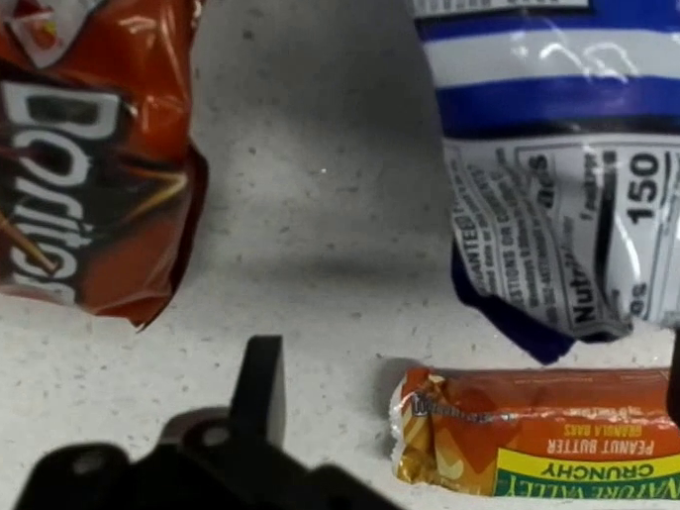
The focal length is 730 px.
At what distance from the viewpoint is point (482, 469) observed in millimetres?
241

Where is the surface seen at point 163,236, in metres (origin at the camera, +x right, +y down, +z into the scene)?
(-0.043, -0.004, 0.177)

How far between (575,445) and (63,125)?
0.182 meters

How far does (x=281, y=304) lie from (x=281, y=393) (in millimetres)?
90

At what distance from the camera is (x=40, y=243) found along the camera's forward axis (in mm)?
174

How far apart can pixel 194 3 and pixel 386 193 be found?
0.282 ft

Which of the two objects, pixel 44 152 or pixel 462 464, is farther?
pixel 462 464

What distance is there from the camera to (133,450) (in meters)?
0.270

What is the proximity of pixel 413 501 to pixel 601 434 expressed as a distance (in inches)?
3.29

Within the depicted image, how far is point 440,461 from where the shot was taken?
24.5cm

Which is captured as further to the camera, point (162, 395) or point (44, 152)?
point (162, 395)

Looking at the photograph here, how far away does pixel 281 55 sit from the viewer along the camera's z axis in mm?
196

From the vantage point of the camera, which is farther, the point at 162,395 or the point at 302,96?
the point at 162,395

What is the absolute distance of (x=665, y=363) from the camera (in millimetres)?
247

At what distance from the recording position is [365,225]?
222 millimetres

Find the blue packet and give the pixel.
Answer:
[663,108]

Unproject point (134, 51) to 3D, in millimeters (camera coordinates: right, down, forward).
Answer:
(-41, -40, 145)

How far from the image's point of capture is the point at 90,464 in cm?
10.6
